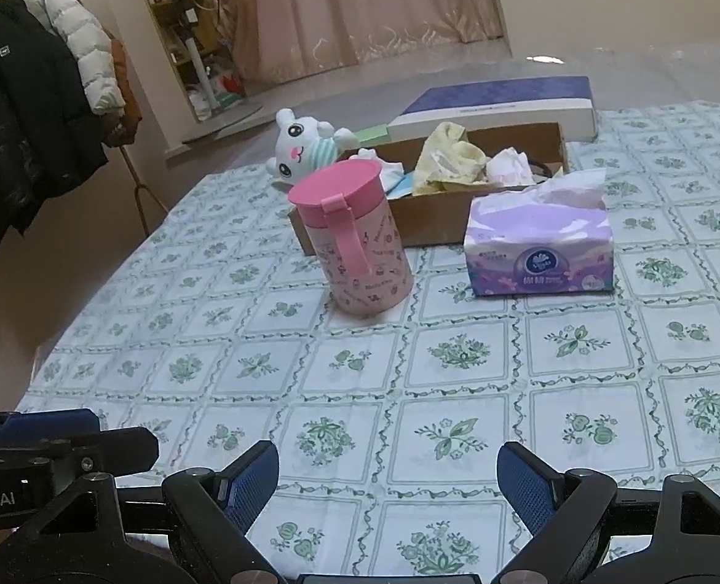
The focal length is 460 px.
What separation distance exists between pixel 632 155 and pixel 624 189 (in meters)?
0.12

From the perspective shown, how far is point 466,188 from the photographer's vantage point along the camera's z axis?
1.587 ft

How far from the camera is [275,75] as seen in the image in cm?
230.4

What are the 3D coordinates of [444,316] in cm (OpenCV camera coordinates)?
(7.9, 2.3, 42.6)

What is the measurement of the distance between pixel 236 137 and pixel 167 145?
386 millimetres

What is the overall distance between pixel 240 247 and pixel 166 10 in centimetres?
177.2

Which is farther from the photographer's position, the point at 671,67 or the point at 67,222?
the point at 67,222

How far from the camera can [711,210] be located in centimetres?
41.7

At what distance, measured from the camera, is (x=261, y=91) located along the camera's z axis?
237.0cm

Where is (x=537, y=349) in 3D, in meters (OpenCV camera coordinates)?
(0.143, 0.045, 0.351)

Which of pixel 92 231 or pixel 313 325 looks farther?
pixel 92 231

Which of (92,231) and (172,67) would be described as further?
(172,67)

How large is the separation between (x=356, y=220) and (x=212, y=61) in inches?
88.24

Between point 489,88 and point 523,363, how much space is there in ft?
2.28

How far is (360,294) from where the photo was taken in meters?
0.46

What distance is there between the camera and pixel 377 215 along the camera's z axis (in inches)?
16.60

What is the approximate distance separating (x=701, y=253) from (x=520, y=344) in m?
0.23

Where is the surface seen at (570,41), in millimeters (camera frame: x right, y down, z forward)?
(677, -859, 1250)

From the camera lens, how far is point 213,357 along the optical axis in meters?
0.48

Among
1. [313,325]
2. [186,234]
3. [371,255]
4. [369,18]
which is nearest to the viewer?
[371,255]

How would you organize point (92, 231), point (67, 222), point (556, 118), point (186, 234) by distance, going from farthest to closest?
point (92, 231) > point (67, 222) > point (186, 234) > point (556, 118)

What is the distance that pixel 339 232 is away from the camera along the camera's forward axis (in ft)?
1.33

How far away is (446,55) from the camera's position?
1.69m
